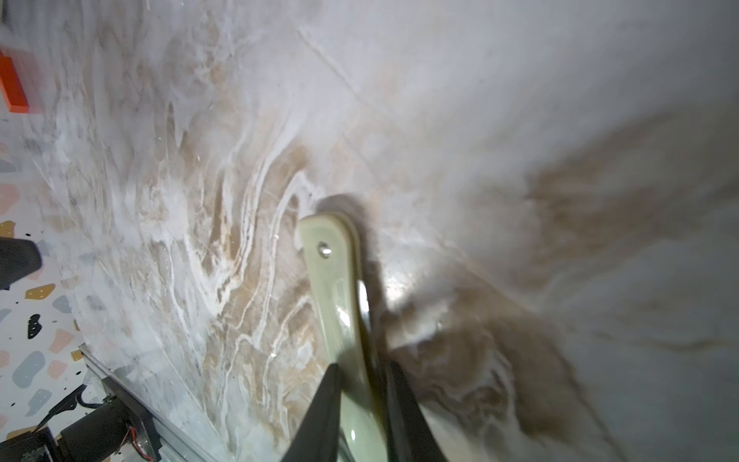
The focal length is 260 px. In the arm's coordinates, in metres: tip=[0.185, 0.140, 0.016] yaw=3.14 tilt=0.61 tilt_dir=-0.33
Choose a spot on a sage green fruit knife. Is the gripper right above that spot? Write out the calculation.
Sage green fruit knife: at (337, 288)
Spot straight below the gripper: (365, 377)
Gap right in the image ≈ -0.010 m
Gap up in the image ≈ 0.031 m
Image right, in the arm's axes = (cos(yaw), sin(yaw)) = (cos(3.14), sin(3.14)) = (-1.000, 0.002)
Image up, in the arm's axes = (-sin(yaw), cos(yaw)) = (-0.002, -1.000)
Move = gap right × image right + gap up × image up = -0.010 × (-1.000, 0.002) + 0.031 × (-0.002, -1.000) = (0.010, -0.031) m
New position = tip + move = (0.185, 0.140) + (0.010, -0.031) = (0.195, 0.109) m
Length of the move = √(0.010² + (-0.031)²) = 0.033 m
Lined up (within 0.02 m)? 0.033 ≥ 0.02, so no
